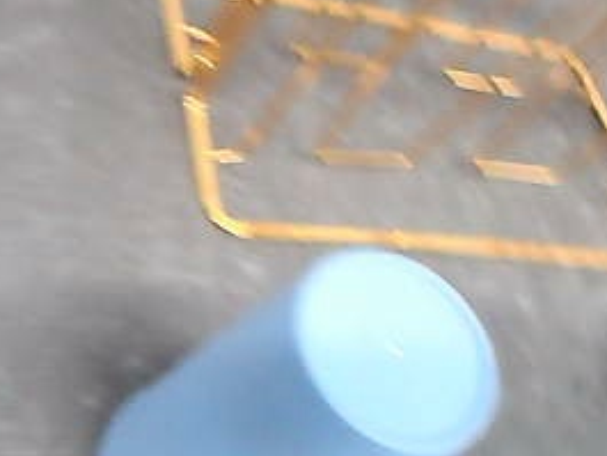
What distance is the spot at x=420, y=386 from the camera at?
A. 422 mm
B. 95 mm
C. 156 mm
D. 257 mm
D.
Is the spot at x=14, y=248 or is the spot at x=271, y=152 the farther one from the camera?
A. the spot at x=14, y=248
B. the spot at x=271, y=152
B.
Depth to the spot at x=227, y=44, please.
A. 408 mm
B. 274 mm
A.
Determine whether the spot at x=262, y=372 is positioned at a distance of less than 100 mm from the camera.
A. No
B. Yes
A.
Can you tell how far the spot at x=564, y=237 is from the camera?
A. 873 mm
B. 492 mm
B.
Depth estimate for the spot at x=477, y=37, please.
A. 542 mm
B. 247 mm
A.
